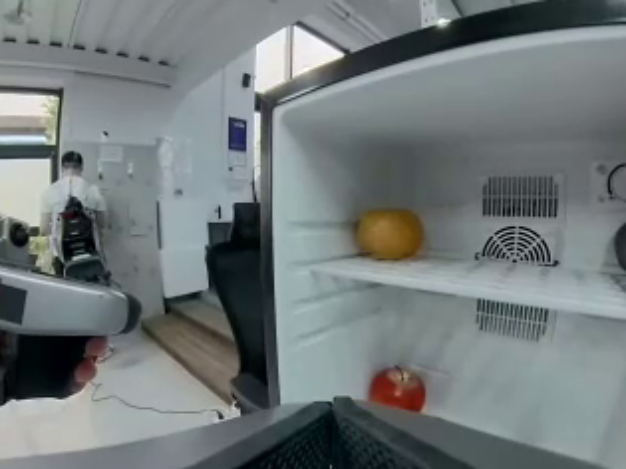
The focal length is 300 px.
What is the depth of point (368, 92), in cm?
21.9
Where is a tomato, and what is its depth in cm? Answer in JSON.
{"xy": [394, 386], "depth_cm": 39.2}
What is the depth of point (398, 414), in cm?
9.4
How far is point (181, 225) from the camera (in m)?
2.976
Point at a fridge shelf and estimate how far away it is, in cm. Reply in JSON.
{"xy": [489, 283], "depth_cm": 21.7}
